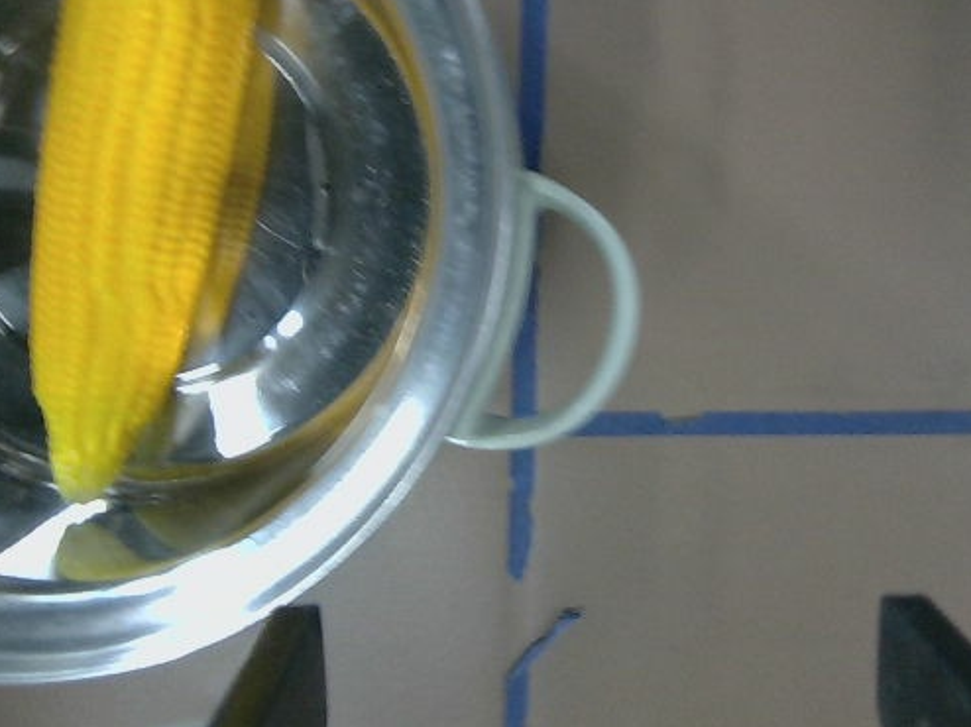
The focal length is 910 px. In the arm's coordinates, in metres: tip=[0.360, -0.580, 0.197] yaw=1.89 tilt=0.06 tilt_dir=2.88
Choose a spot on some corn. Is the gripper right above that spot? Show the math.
Corn: pixel (158, 101)
Spot straight below the gripper: (546, 415)
Error right in the picture ≈ -0.107 m
Error up in the picture ≈ 0.109 m
Picture right, in the arm's axes = (cos(yaw), sin(yaw)) = (cos(1.89), sin(1.89)) = (-0.314, 0.949)
Picture up, in the arm's axes = (-sin(yaw), cos(yaw)) = (-0.949, -0.314)
Move = error right · picture right + error up · picture up = -0.107 · (-0.314, 0.949) + 0.109 · (-0.949, -0.314) = (-0.070, -0.136) m
Target = tip + move = (0.360, -0.580) + (-0.070, -0.136) = (0.290, -0.716) m
Distance to move = √((-0.070)² + (-0.136)²) = 0.153 m
Lined up (within 0.02 m)? 0.153 ≥ 0.02, so no
